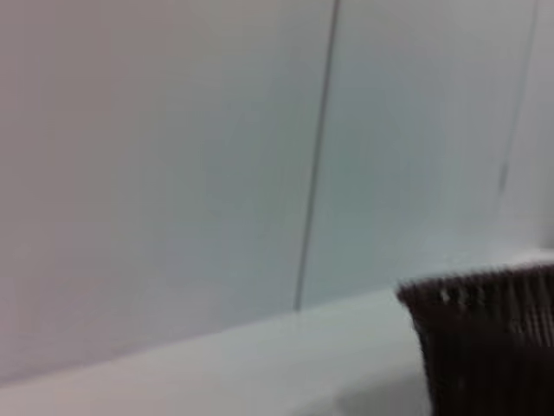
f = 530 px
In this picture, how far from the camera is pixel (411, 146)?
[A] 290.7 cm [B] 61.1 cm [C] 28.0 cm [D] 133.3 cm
B
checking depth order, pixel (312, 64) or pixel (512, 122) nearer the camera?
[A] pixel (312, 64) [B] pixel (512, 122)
A
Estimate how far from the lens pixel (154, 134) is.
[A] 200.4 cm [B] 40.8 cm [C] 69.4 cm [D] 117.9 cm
B
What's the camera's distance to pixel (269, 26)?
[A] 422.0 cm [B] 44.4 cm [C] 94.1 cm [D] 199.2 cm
B
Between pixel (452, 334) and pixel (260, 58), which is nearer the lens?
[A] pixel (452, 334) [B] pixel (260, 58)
A
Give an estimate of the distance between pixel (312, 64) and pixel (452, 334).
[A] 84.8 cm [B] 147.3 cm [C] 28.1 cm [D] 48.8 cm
C
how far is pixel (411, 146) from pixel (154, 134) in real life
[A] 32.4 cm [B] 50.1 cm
A
